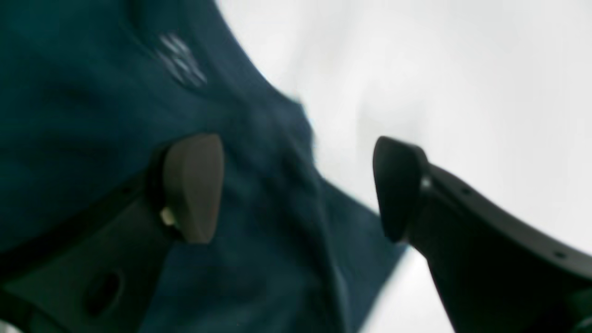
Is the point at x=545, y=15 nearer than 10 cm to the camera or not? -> no
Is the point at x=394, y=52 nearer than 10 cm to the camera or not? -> no
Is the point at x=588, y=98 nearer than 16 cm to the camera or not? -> no
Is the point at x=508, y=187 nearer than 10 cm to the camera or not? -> no
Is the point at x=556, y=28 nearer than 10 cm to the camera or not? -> no
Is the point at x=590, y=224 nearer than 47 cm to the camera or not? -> yes
